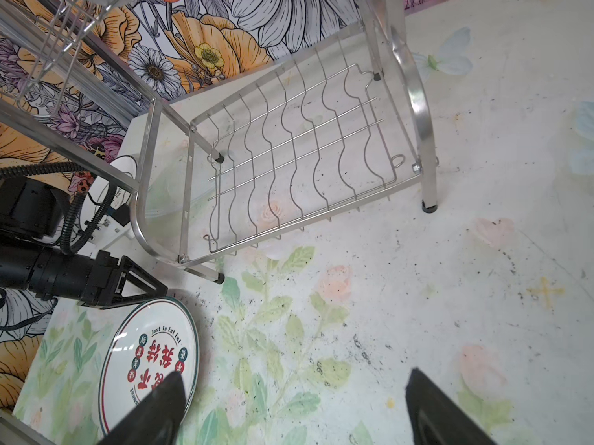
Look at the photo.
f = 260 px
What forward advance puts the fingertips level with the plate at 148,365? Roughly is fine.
21 centimeters
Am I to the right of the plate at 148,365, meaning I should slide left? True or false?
True
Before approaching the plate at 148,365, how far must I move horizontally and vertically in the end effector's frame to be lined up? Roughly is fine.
Left: 23 centimeters, then down: 26 centimeters
